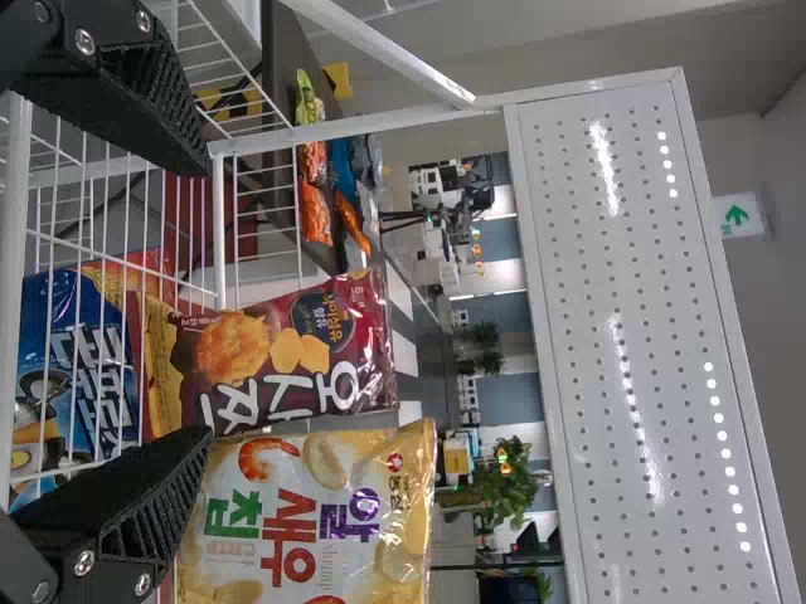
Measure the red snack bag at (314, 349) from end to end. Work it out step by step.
Actual size ≈ 21.3 cm
Edge pixels: (179, 371), (391, 337)
Apparent size = √((391 - 179)² + (371 - 337)²) = 215 px
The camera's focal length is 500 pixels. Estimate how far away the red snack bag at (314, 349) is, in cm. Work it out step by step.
Depth = focal length · actual size / apparent size = 500 · 21.3 / 215 = 49.5 cm
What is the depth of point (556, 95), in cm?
53.5
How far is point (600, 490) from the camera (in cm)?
45.2
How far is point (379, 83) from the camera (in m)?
2.129
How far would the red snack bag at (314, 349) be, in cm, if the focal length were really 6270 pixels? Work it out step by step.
Depth = focal length · actual size / apparent size = 6270 · 21.3 / 215 = 621.2 cm
